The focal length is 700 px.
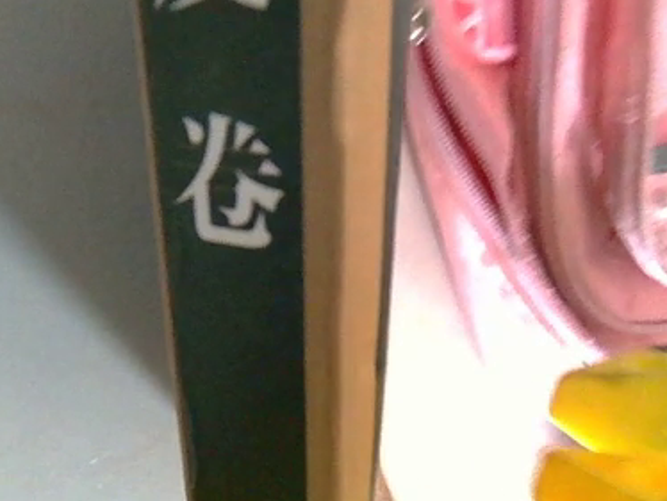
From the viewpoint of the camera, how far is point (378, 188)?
0.159 feet

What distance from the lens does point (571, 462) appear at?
15.4 centimetres

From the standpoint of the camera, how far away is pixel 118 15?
165 mm

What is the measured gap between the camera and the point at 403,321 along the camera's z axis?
253 millimetres

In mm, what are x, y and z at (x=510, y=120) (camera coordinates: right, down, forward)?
(57, -42, 235)

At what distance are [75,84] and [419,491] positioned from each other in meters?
0.197

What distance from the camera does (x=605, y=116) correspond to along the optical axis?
9.67 inches

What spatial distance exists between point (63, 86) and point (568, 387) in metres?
0.160

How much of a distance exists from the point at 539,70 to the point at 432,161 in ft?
0.146

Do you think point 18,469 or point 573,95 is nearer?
point 18,469

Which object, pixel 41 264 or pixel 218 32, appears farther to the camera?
pixel 41 264

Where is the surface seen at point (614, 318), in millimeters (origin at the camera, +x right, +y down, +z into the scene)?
(111, 27, 285)

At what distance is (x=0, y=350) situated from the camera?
15.0cm

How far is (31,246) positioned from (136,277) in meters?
0.028

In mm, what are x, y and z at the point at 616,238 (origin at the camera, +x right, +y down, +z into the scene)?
(108, -4, 278)

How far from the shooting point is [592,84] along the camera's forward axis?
9.55 inches

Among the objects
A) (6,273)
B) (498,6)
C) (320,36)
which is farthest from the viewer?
(498,6)

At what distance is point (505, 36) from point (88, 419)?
171mm

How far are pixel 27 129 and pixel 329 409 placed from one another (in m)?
0.128

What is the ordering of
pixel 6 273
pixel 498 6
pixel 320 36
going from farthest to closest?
pixel 498 6, pixel 6 273, pixel 320 36

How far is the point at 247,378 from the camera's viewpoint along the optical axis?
0.167 feet

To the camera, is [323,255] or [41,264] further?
[41,264]

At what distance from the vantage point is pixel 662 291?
29.7cm
